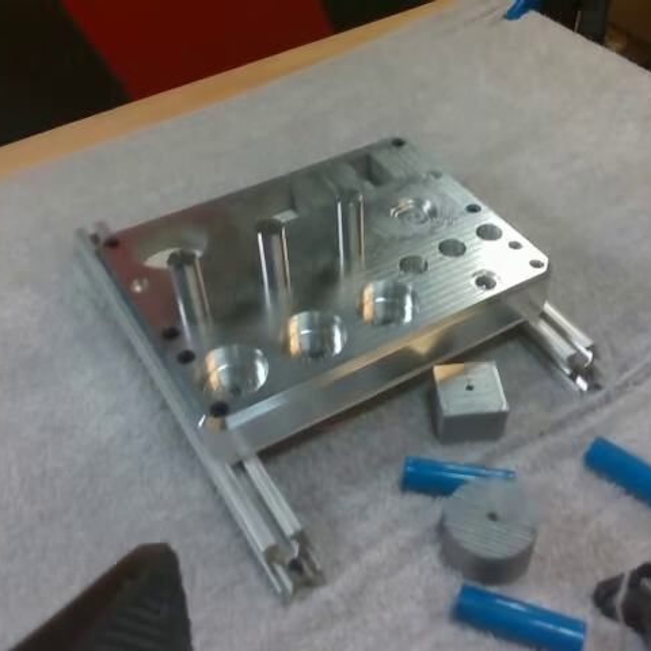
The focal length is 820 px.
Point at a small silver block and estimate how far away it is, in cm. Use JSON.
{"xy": [472, 407], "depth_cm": 49.1}
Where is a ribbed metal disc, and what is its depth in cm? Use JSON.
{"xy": [487, 525], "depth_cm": 44.0}
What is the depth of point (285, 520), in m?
0.442
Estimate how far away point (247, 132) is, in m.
0.738
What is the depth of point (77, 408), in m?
0.521
